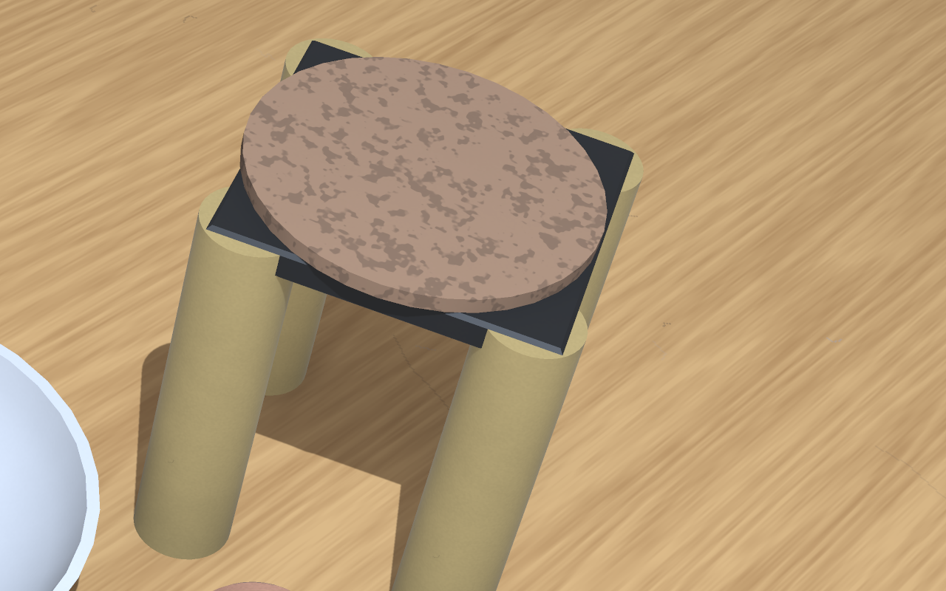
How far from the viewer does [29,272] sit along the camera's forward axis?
27.36 inches

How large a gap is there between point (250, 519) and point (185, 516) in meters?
0.029

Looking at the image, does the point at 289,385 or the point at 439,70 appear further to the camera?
the point at 289,385

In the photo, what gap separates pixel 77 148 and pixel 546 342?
0.222 metres

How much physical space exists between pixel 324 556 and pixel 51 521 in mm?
74

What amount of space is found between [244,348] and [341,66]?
0.254ft

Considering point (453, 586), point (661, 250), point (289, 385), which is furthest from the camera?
point (661, 250)

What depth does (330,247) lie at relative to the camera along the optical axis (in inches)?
22.32

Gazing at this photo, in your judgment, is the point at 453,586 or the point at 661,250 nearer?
the point at 453,586

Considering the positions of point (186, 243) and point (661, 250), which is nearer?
point (186, 243)

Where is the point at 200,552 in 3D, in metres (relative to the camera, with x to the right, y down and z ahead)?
(-0.067, 0.063, 0.631)

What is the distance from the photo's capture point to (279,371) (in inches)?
26.61

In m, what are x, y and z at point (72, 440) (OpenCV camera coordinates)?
(-0.095, 0.035, 0.609)

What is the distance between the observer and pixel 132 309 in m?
0.694

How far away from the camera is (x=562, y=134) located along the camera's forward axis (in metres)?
0.618

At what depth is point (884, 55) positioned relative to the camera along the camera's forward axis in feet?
2.870

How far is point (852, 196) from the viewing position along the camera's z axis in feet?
2.657

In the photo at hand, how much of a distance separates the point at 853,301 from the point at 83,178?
0.762 feet

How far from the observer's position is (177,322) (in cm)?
59.1

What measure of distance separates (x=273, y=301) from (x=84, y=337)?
0.118 meters

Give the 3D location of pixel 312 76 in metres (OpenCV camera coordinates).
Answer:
(-0.038, -0.052, 0.612)

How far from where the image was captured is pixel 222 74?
2.559ft

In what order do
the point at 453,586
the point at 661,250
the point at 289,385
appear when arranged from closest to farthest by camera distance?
1. the point at 453,586
2. the point at 289,385
3. the point at 661,250
